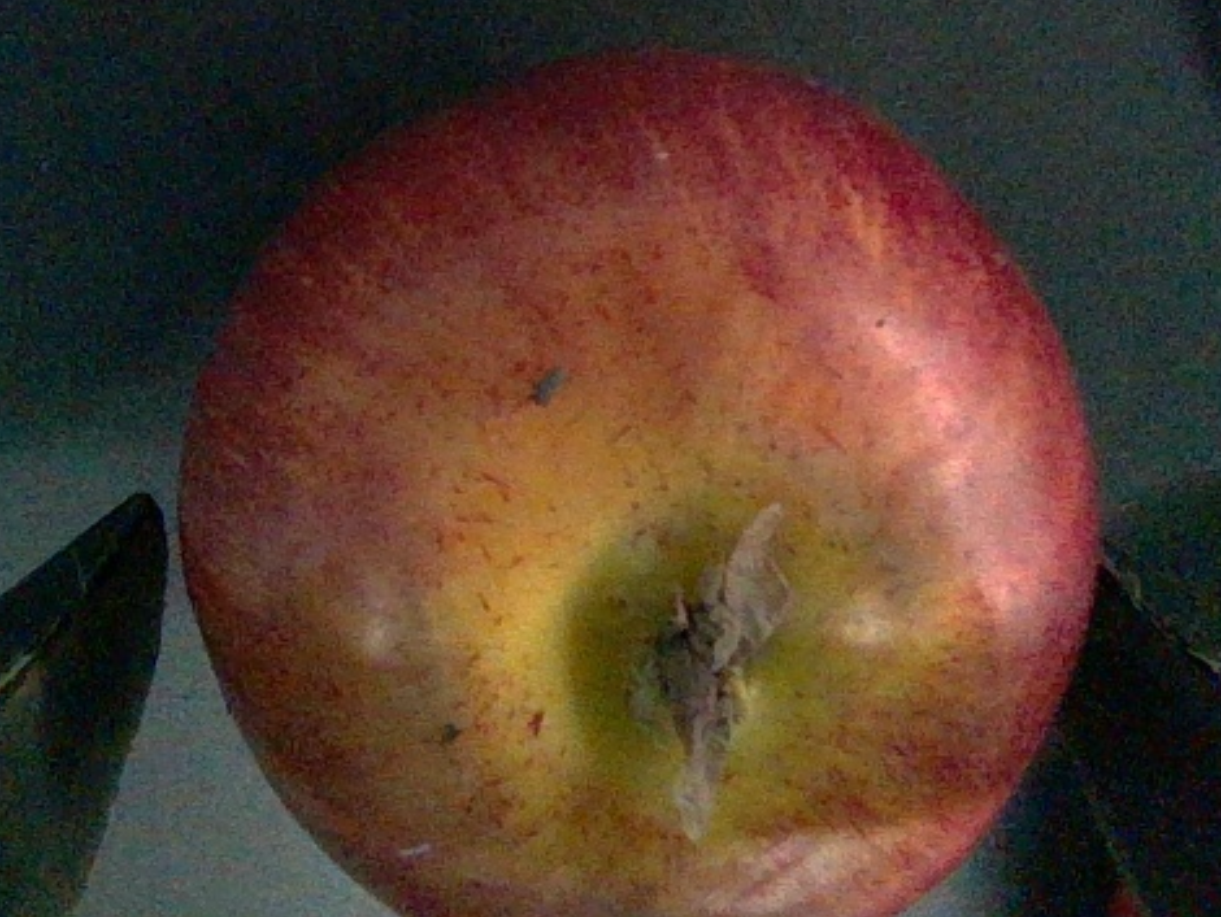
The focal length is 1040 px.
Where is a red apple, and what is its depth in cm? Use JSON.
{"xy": [635, 455], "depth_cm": 6.5}
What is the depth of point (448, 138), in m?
0.07
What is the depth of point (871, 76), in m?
0.12
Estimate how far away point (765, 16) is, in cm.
11.6
